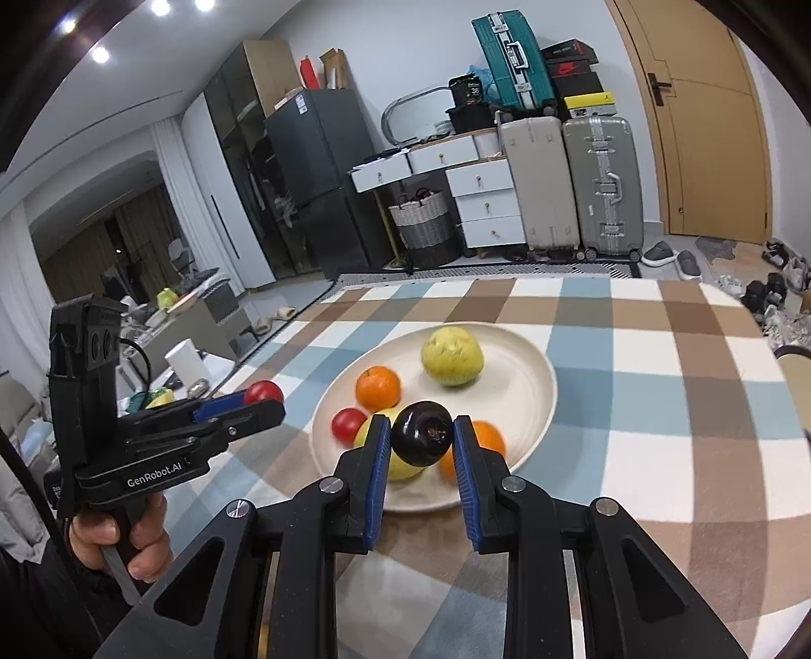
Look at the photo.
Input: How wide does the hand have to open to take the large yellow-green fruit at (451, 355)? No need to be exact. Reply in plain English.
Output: The large yellow-green fruit at (451, 355) is roughly 5 cm across.
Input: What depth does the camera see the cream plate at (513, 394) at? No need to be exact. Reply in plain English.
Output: The distance from the camera to the cream plate at (513, 394) is 24 cm.
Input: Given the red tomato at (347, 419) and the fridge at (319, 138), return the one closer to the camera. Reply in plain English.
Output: Weighing the red tomato at (347, 419) against the fridge at (319, 138) for camera distance, the nearer is the red tomato.
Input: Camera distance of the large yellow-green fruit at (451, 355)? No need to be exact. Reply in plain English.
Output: From where the picture was taken, the large yellow-green fruit at (451, 355) is about 24 cm away.
